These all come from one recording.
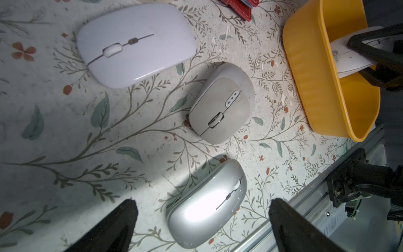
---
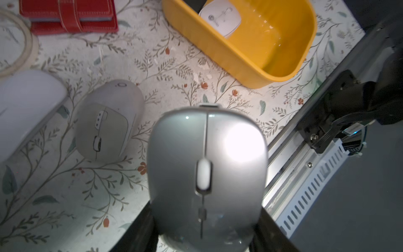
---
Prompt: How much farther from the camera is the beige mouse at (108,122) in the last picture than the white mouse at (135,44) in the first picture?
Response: 4.2 centimeters.

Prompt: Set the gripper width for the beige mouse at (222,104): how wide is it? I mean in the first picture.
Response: About 6.0 centimeters.

